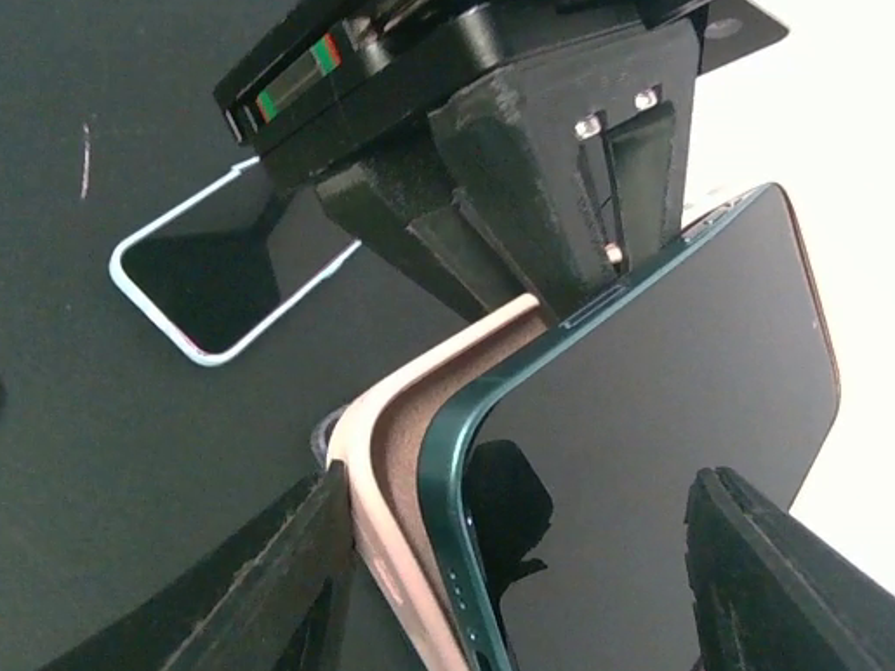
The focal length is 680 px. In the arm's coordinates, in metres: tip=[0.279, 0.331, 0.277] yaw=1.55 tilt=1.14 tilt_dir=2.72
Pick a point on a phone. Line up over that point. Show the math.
Phone: pixel (225, 261)
Going straight down, the gripper lands at: (522, 504)
Offset right in the image ≈ 0.013 m, after correcting for the viewing angle (in raw pixels, the point is left of the landing spot)
Offset up in the image ≈ 0.164 m
Image right, in the arm's axes = (cos(yaw), sin(yaw)) = (cos(1.55), sin(1.55)) = (0.021, 1.000)
Image up, in the arm's axes = (-sin(yaw), cos(yaw)) = (-1.000, 0.021)
Move = offset right × image right + offset up × image up = 0.013 × (0.021, 1.000) + 0.164 × (-1.000, 0.021) = (-0.164, 0.016) m
Goal = tip + move = (0.279, 0.331) + (-0.164, 0.016) = (0.115, 0.347) m
Length of the move = √((-0.164)² + 0.016²) = 0.165 m
Already lined up (within 0.02 m)? 0.165 ≥ 0.02, so no
